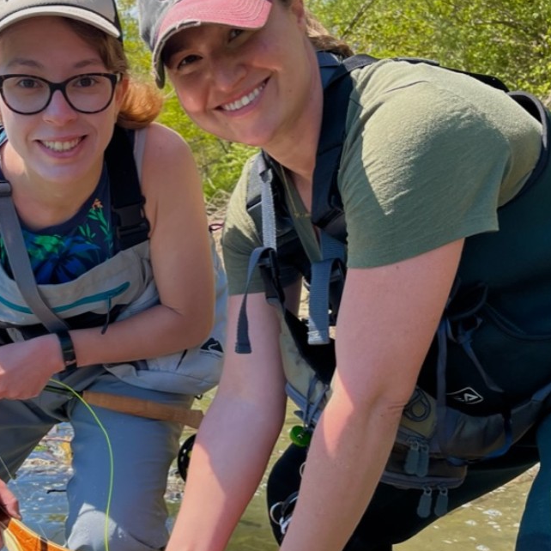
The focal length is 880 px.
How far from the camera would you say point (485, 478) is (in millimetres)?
2499

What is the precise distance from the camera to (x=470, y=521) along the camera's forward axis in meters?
3.35

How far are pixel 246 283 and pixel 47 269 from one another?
0.84m

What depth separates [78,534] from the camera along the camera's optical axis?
2632 millimetres

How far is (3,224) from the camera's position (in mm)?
2732

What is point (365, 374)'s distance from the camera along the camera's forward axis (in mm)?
1778

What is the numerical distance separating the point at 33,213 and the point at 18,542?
3.49 ft

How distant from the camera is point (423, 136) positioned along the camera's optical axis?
1.74 meters

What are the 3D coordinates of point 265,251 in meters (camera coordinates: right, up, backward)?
(-0.03, 0.06, -2.22)

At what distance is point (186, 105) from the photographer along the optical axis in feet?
6.81

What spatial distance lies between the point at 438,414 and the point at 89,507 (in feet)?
4.02

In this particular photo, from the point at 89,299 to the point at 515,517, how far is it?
1.82m

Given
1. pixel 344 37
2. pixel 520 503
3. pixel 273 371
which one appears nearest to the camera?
pixel 273 371

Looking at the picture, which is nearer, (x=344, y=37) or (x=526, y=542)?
(x=526, y=542)

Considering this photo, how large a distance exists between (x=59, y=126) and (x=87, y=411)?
103 centimetres

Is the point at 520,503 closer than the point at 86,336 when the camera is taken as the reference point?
No

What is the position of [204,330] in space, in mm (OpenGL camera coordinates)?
(-247, -193, -3033)

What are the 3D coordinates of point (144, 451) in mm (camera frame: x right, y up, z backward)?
(-435, -584, -2882)

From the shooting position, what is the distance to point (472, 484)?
2502mm

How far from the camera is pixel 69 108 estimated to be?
254cm

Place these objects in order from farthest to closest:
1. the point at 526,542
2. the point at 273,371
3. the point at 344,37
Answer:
1. the point at 344,37
2. the point at 273,371
3. the point at 526,542

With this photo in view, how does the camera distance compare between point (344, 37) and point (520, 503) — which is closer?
point (520, 503)

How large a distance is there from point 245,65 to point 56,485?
2572 mm
